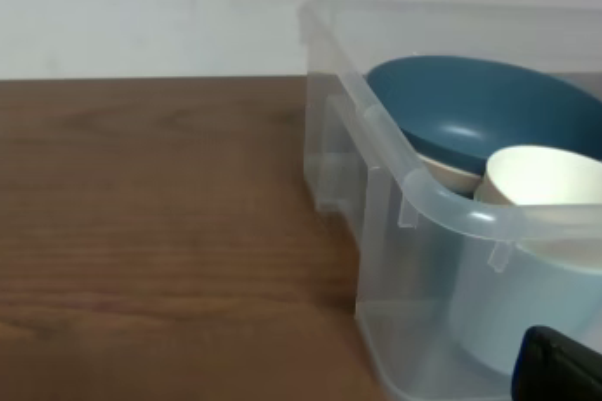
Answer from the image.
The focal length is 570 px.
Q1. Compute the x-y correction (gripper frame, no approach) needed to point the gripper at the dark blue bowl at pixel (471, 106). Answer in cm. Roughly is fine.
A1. right by 18 centimetres, down by 8 centimetres

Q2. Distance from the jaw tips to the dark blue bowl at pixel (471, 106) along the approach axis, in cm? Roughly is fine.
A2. 34 centimetres

